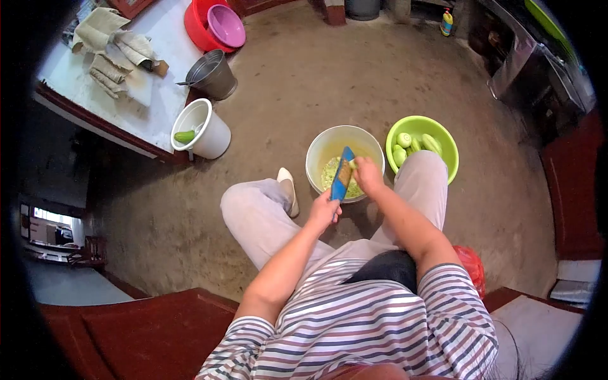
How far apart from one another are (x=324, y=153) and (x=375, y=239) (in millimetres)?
361

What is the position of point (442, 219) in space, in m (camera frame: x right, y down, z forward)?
(0.317, 0.072, 0.401)

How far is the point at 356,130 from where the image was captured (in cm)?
64.3

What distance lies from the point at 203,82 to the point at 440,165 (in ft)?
4.380

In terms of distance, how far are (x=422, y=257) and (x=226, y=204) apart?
447mm

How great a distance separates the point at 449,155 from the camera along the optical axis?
26.00 inches

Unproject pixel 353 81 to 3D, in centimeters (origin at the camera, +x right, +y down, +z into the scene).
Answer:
(23.5, -64.5, 100.5)

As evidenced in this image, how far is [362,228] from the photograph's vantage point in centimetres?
82.1

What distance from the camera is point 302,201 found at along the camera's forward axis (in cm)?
84.2

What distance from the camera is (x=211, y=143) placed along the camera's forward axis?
0.815 metres

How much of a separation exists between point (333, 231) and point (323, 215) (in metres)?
0.410

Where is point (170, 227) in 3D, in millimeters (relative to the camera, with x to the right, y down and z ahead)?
(-958, 250, 1028)

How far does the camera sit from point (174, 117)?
2.740 ft

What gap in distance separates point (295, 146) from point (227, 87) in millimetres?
675

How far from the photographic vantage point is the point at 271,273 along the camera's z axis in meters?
0.359

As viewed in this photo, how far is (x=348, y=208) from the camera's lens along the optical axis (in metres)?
0.826

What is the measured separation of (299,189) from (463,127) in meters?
0.929

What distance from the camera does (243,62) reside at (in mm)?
1254
